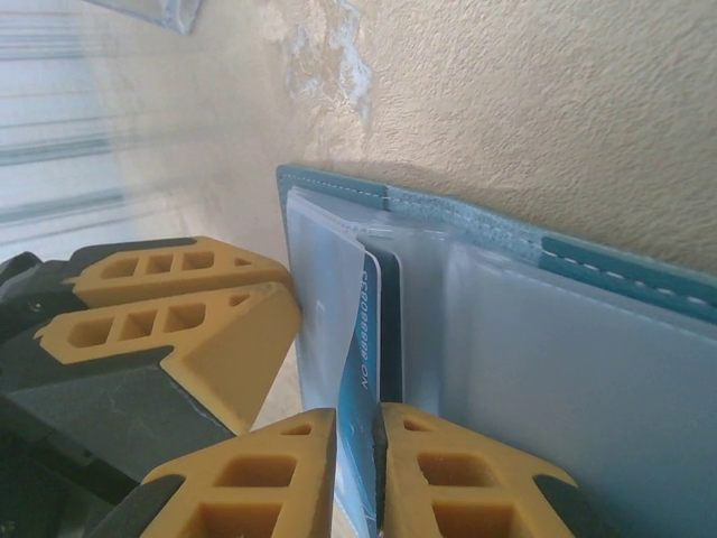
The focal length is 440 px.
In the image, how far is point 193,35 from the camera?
18.2 centimetres

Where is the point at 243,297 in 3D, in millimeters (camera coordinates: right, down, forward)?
(-32, 9, 125)

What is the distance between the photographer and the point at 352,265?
0.095 metres

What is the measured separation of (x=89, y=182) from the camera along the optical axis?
58.8cm

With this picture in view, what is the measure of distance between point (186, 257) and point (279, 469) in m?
0.090

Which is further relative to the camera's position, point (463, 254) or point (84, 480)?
point (84, 480)

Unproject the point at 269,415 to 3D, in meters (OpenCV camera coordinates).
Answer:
(-0.050, 0.086, 0.254)

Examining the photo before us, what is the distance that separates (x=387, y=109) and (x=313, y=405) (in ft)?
0.305

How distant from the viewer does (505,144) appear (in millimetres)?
73

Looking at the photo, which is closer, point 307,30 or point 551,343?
point 551,343

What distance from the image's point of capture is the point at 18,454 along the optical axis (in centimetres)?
11.1

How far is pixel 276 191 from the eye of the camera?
6.16 inches

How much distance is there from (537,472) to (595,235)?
3.6 centimetres

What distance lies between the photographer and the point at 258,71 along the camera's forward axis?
141 millimetres

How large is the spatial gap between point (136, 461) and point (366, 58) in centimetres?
11.5

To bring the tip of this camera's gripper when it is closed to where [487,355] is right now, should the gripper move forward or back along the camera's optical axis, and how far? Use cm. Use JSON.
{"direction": "back", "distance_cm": 1.8}

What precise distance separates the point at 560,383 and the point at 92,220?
0.670 metres

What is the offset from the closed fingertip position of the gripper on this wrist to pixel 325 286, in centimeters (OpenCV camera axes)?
(-0.8, -2.9, 1.9)

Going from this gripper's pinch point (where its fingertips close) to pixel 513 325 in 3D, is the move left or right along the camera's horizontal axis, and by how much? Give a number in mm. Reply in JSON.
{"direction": "right", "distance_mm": 24}

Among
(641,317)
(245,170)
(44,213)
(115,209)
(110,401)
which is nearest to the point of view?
(641,317)

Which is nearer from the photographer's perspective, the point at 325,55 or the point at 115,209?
the point at 325,55

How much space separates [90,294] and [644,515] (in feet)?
0.452

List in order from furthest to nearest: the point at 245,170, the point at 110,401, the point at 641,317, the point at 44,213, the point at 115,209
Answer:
the point at 115,209 > the point at 44,213 > the point at 245,170 > the point at 110,401 > the point at 641,317

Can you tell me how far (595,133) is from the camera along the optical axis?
0.199ft

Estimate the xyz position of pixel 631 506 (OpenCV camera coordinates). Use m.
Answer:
(0.039, 0.034, 0.061)

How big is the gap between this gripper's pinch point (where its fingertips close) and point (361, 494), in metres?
0.029

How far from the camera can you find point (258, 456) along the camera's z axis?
0.235 feet
